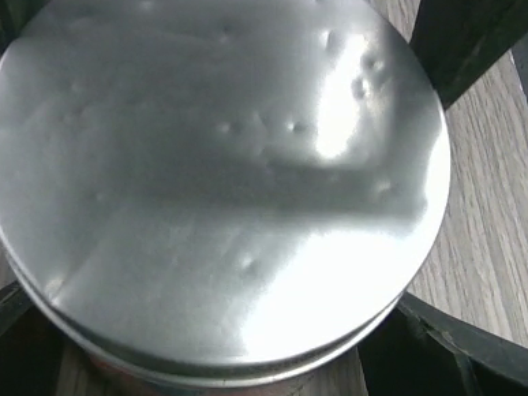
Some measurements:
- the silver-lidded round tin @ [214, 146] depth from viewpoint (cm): 8.9
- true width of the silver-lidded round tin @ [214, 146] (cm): 8.0
